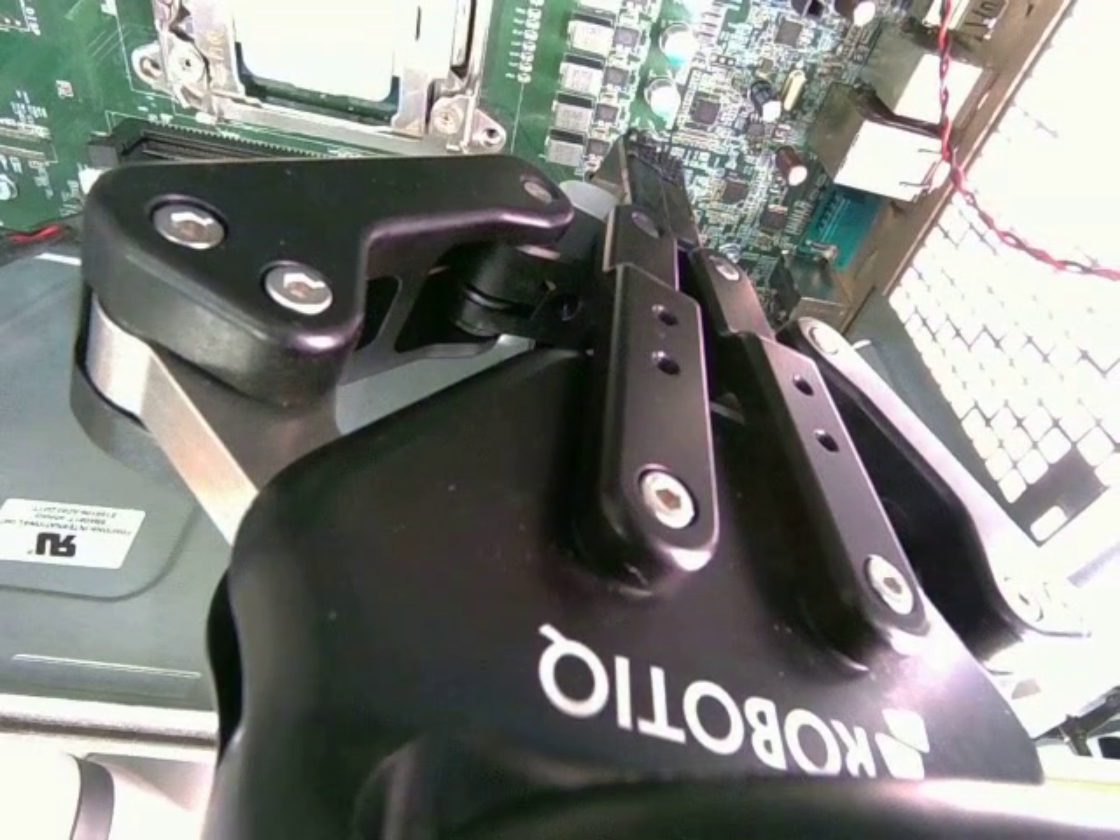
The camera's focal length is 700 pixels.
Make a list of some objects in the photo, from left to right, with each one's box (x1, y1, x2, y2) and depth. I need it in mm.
1. green motherboard: [0, 0, 901, 284]; 192 mm
2. red twisted wire: [938, 0, 1120, 282]; 143 mm

